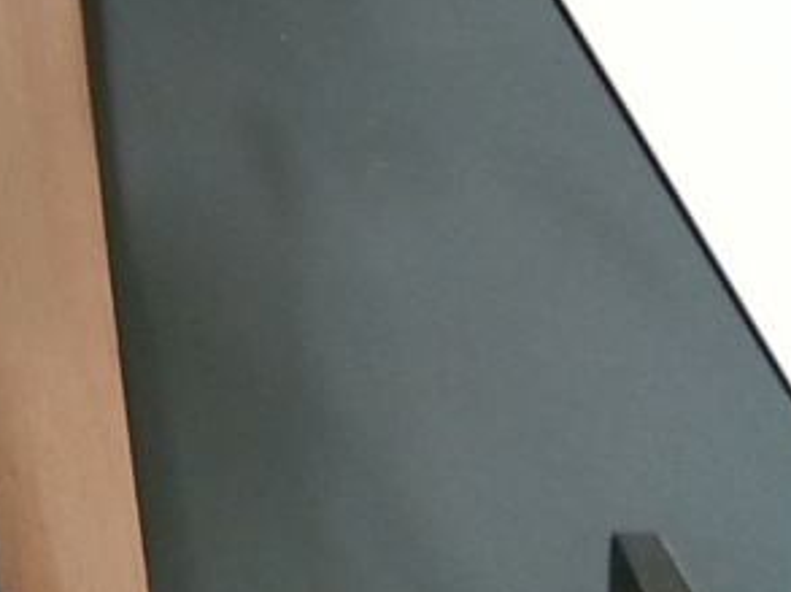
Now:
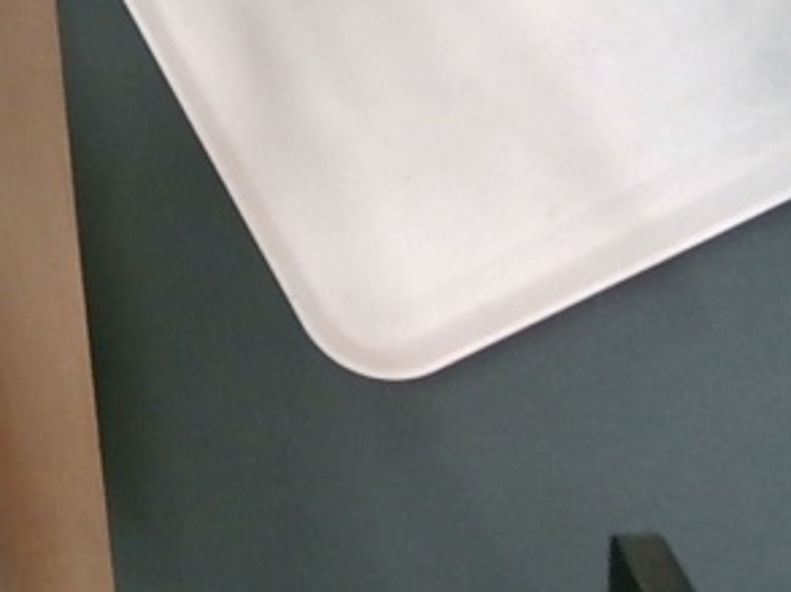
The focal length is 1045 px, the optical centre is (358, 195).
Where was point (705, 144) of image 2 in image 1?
out of view
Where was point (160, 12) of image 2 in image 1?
[641, 90]
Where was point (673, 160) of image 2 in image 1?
out of view
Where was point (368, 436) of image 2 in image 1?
out of view
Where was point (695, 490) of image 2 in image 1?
out of view
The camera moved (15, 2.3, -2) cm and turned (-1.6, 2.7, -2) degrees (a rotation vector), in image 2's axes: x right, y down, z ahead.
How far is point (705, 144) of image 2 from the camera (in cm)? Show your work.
In image 1: out of view, so can't triangulate
Depth by eye ≈ 33.8 cm
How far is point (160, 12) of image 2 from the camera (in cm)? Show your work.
In image 1: (641, 90)
Lens distortion: small
Corrected for the turn = (641, 90) rotated by (1.6, -2.7, 2) degrees = (594, 71)
Disparity in x = 594 - 160 = 434 px
Pixels from centre = 594 - 358 = 236 px
Depth = (focal length · move right - pixels from centre · move ahead) / disparity = (1045 · 15 - 236 · (-2)) / 434 = (15675 - (-472)) / 434 = 16147 / 434 = 37.2 cm
